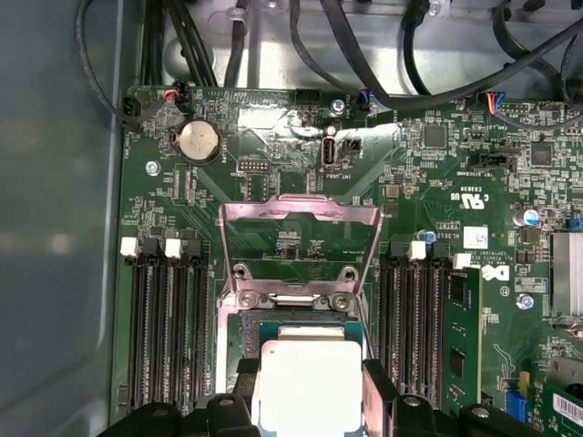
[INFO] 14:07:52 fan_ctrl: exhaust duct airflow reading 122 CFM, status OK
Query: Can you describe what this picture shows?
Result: A black gripper holds a square, shiny chip-like part over a green computer motherboard with an open metal socket frame, memory slots and black cables.
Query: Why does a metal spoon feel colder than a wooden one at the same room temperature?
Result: Metal conducts heat away from your hand faster than wood does.
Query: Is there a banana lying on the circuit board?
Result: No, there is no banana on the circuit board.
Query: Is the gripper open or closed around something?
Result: Closed on a chip-like part
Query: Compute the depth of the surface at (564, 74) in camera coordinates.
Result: 19 centimeters
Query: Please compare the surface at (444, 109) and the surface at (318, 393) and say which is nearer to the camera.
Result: The surface at (318, 393)
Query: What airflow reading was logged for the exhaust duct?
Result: 122 CFM
